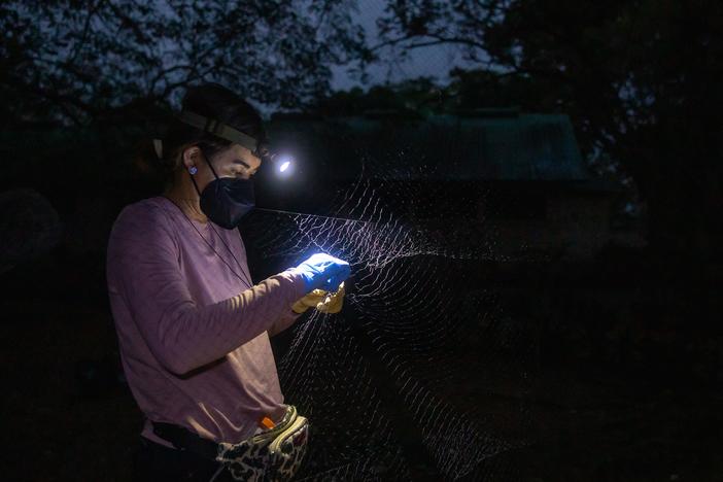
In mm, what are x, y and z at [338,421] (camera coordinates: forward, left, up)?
(5785, 203, -1583)

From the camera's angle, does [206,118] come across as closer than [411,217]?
Yes

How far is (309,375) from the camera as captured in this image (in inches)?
146

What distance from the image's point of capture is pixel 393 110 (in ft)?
62.1

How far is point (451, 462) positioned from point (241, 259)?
121 inches

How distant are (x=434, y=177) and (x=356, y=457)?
2778 mm

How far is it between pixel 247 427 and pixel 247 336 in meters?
0.37

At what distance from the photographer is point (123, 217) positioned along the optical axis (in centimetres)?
162

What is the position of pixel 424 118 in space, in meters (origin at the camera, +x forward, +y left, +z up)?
(17.64, -1.69, 3.26)

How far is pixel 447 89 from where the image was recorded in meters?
21.8

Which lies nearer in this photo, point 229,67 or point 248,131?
point 248,131

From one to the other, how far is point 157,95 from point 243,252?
350 inches

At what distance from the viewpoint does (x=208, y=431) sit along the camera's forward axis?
66.2 inches

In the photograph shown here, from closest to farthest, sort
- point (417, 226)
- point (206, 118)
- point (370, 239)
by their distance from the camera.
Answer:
point (206, 118) → point (370, 239) → point (417, 226)

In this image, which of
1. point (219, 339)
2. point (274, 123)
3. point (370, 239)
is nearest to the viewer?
point (219, 339)

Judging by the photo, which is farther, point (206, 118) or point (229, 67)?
point (229, 67)

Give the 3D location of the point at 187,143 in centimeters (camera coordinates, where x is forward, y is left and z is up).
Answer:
(179, 47, 26)

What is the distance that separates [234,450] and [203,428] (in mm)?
102

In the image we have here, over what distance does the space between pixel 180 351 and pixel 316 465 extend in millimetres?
3520

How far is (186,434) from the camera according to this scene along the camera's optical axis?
5.43 feet

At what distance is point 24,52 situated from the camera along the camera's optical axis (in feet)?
29.8

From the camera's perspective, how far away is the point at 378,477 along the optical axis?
479 cm

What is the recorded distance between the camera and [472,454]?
4531 mm
